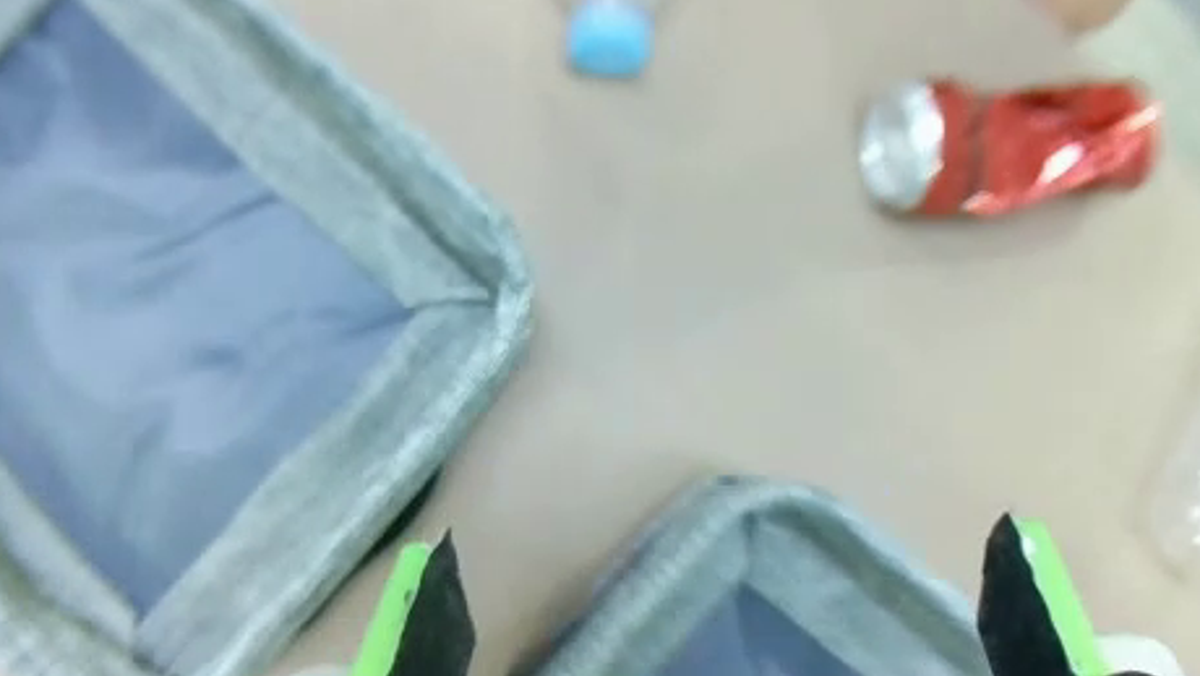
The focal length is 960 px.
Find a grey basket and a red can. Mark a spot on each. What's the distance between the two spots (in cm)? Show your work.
Grey basket: pixel (870, 606), depth ≈ 34.1 cm
Red can: pixel (945, 144), depth ≈ 34.7 cm
Difference across the image ≈ 17.6 cm
Depth difference = 34.7 - 34.1 = 0.6 cm
Straight-line distance = √(difference across the image² + depth difference²) = √(17.6² + 0.6²) = 17.6 cm
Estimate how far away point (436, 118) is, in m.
0.354
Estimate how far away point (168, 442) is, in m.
0.312
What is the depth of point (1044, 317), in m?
0.392
